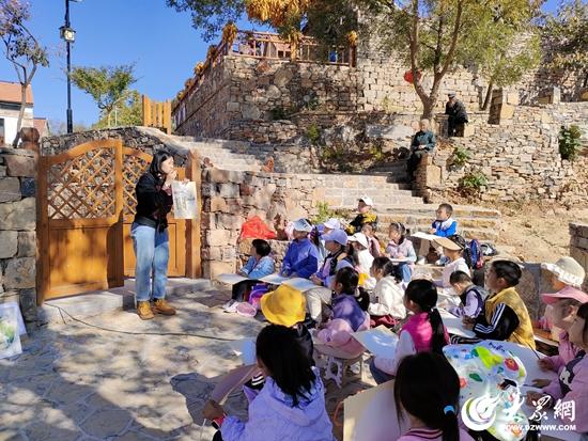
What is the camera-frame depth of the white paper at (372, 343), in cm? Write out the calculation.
Edge pixels: (353, 336), (397, 336)
Physical size across the view ≈ 30.8 cm
Size in pixels = 397 - 353 = 44 px
Focal length ≈ 430 px
Distance = focal length · physical size / size in pixels = 430 · 30.8 / 44 = 301.0 cm
